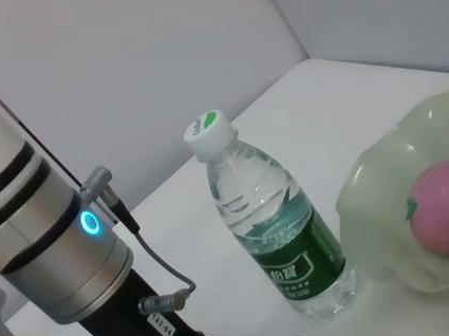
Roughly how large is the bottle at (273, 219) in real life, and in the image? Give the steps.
Physical span ≈ 17.9 cm
Opposite edges: (199, 117), (340, 311)
Apparent span = √((340 − 199)² + (311 − 117)²) = 240 px
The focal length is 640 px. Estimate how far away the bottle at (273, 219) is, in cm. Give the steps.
Depth = focal length × physical span ÷ apparent span = 640 × 17.9 ÷ 240 = 47.7 cm
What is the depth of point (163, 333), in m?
0.373
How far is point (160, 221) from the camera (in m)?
0.783
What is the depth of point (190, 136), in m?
0.415
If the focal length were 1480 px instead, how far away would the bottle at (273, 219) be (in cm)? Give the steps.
Depth = focal length × physical span ÷ apparent span = 1480 × 17.9 ÷ 240 = 110.4 cm
